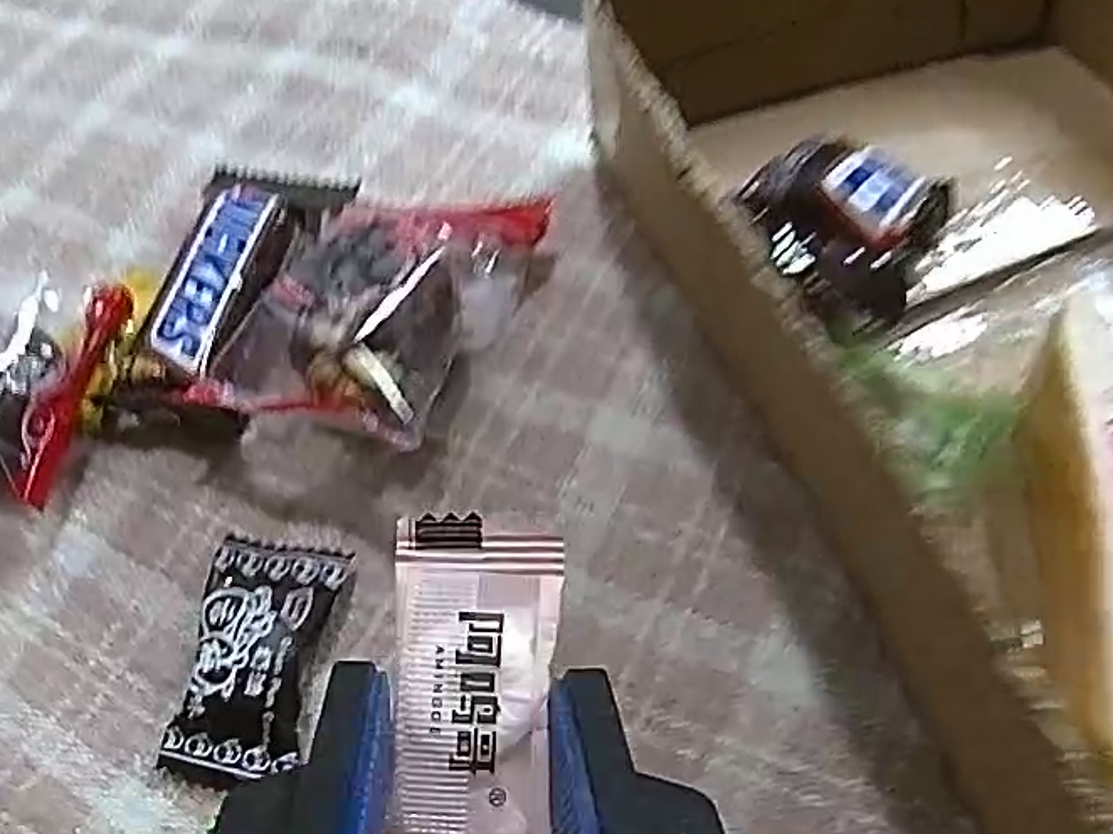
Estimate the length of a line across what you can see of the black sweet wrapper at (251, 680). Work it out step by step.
Real size ≈ 5.0 cm
Edge pixels: (221, 786), (290, 545)
Size in pixels = √((290 - 221)² + (786 - 545)²) = 251 px
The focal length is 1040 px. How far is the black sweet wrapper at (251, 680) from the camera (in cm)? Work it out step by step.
Depth = focal length · real size / size in pixels = 1040 · 5.0 / 251 = 20.7 cm
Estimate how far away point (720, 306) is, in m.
0.201
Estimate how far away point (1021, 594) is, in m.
0.178
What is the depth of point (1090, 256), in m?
0.221
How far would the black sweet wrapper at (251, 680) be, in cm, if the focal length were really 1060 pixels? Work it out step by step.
Depth = focal length · real size / size in pixels = 1060 · 5.0 / 251 = 21.1 cm
